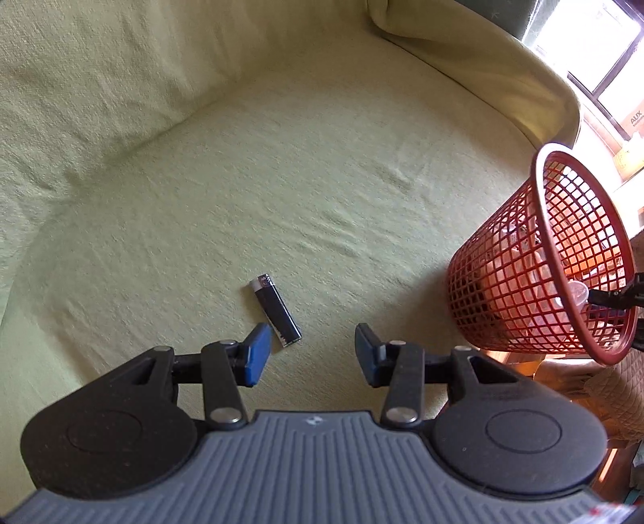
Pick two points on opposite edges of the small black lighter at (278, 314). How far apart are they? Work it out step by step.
Physical size: about 8.4 cm
Edges: (258, 277), (294, 343)
Size in the image = sqrt((294 - 258)^2 + (343 - 277)^2) = 75 px
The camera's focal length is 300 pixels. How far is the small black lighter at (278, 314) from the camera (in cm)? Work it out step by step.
Depth = focal length * physical size / size in the image = 300 * 8.4 / 75 = 33.6 cm
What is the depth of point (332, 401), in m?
0.311
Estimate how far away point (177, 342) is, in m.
0.311
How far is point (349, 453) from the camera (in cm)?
5.2
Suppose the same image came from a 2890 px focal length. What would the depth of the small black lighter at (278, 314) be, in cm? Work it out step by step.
Depth = focal length * physical size / size in the image = 2890 * 8.4 / 75 = 323.7 cm
